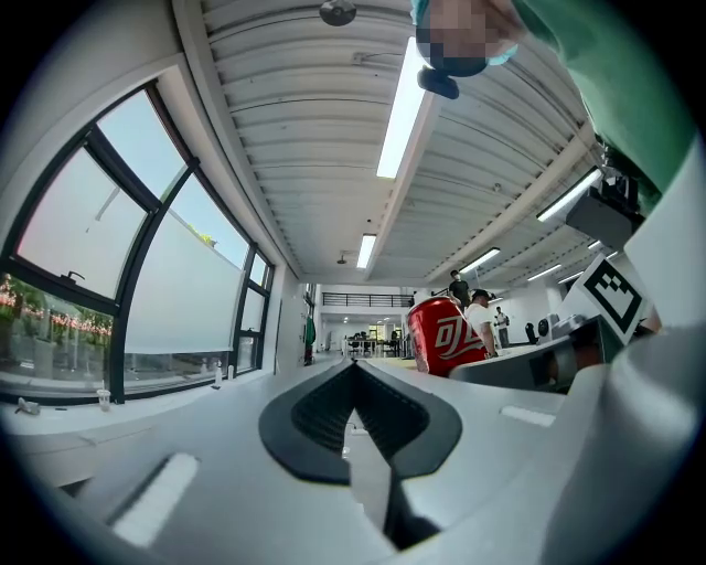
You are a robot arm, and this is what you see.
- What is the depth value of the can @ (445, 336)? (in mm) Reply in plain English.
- The distance from the camera to the can @ (445, 336) is 133 millimetres.
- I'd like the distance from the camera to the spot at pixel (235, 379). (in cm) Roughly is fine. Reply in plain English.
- Along the camera's viewing axis, the spot at pixel (235, 379) is 186 centimetres out.
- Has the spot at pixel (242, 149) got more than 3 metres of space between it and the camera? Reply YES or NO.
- NO
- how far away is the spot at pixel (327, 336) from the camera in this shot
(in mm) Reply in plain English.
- The camera sees the spot at pixel (327, 336) at a depth of 5047 millimetres.
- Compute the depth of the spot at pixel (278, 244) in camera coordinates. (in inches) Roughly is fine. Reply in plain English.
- In this image, the depth of the spot at pixel (278, 244) is roughly 116 inches.
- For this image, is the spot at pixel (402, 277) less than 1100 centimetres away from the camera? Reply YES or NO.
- YES
